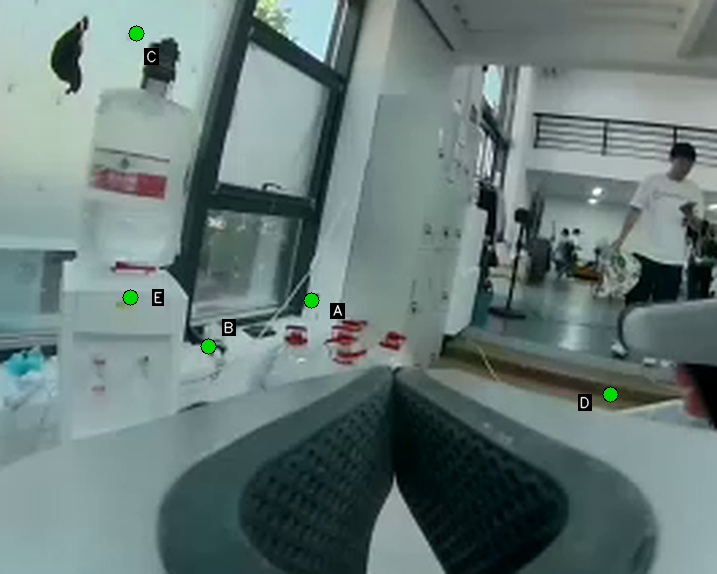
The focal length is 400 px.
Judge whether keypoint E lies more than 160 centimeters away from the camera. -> no
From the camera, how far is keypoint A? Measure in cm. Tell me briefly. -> It's 254 centimeters away.
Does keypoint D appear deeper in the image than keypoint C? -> yes
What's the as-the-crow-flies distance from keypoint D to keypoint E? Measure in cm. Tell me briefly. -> About 295 centimeters apart.
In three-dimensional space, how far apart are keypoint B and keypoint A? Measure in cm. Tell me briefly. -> About 83 centimeters, straight-line.
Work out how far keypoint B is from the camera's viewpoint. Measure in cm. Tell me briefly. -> It's 183 centimeters away.
